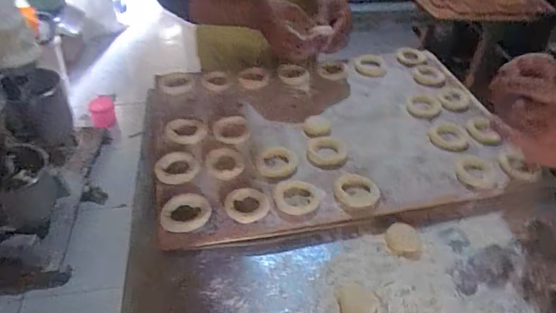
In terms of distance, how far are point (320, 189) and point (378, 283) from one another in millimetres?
153

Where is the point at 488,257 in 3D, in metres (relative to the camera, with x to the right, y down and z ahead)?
(0.282, 0.136, 0.564)

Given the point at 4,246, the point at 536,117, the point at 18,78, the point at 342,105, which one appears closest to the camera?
the point at 536,117

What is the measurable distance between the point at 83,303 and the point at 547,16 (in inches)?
90.23

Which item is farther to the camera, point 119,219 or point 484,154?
point 119,219

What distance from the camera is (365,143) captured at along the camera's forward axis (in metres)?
0.703

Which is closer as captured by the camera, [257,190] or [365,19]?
[257,190]

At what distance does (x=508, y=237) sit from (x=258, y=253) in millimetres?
354

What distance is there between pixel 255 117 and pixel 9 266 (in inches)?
49.54

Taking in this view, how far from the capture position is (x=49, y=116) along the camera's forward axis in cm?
181.2

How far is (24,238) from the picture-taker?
1.509 metres

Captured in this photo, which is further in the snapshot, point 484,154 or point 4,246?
point 4,246

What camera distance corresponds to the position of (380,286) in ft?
1.705

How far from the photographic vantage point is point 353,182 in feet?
2.054

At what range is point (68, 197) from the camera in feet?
6.010

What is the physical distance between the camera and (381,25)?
197.4cm

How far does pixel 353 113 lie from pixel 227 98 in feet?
0.775

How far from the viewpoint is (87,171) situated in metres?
1.976

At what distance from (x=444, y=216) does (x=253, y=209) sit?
10.92 inches

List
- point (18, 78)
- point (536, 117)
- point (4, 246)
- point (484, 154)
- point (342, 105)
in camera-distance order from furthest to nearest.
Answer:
point (18, 78)
point (4, 246)
point (342, 105)
point (484, 154)
point (536, 117)

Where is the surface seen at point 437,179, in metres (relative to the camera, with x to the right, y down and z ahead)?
(0.245, 0.036, 0.648)

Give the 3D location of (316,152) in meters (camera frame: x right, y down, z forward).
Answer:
(0.062, -0.006, 0.675)

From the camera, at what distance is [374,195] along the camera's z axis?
61.3cm
